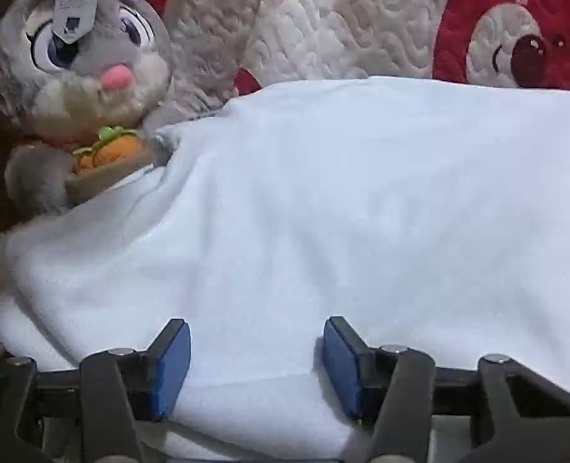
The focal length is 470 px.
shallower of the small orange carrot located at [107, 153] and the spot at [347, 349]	the spot at [347, 349]
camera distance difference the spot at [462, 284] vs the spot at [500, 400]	2.6 inches
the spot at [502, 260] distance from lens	5.7 inches
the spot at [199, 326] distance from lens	5.4 inches
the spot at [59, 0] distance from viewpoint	13.4 inches
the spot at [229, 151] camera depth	7.8 inches
